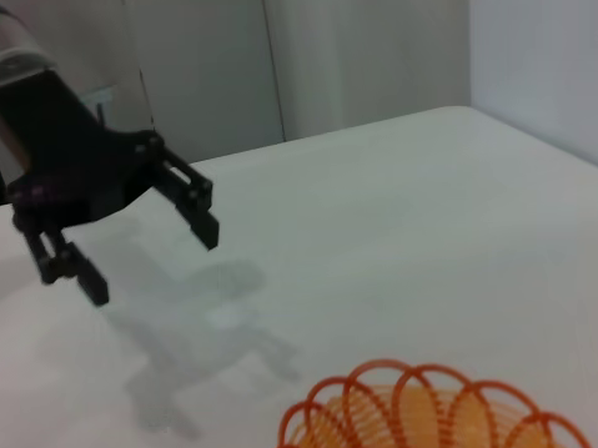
Is the surface at (244, 250) or is the surface at (413, 55) the farther one from the camera?

surface at (413, 55)

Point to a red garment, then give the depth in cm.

Red garment not found

Along the viewing direction, how far away is the surface at (56, 145)? Give it in cm. Roughly is fine. Number only.

38

